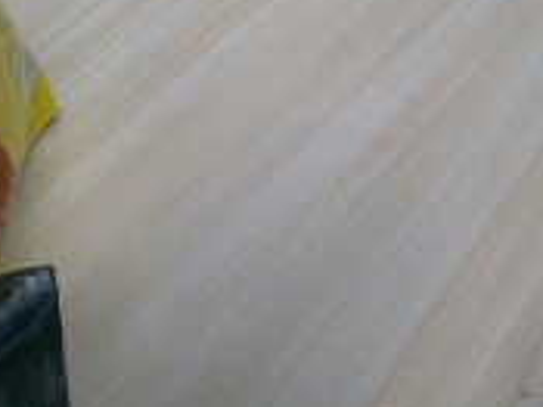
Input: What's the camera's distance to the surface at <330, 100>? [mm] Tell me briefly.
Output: The camera is 165 millimeters from the surface at <330, 100>.
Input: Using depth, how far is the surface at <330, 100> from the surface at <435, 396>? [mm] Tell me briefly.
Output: Around 76 millimeters, point to point.
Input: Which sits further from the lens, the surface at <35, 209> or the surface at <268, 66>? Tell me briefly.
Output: The farther one is the surface at <268, 66>.
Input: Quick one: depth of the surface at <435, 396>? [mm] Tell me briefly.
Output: It's roughly 121 millimeters from the lens.
